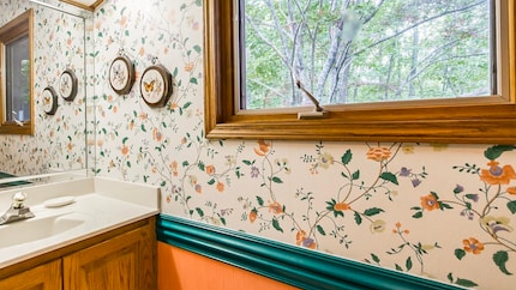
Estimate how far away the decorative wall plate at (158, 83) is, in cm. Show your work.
Edges: (156, 64), (156, 108)
True span ≈ 19.1 cm
Span in the image = 108 − 64 = 44 px
Focal length ≈ 280 px
Distance = focal length × true span / span in the image = 280 × 19.1 / 44 = 121.5 cm
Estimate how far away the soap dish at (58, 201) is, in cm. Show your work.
Edges: (44, 205), (75, 199)
True span ≈ 14.9 cm
Span in the image = √((75 − 44)² + (205 − 199)²) = 32 px
Distance = focal length × true span / span in the image = 280 × 14.9 / 32 = 130.4 cm
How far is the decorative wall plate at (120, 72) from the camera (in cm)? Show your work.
Edges: (121, 55), (121, 95)
True span ≈ 19.7 cm
Span in the image = 95 − 55 = 40 px
Distance = focal length × true span / span in the image = 280 × 19.7 / 40 = 137.9 cm
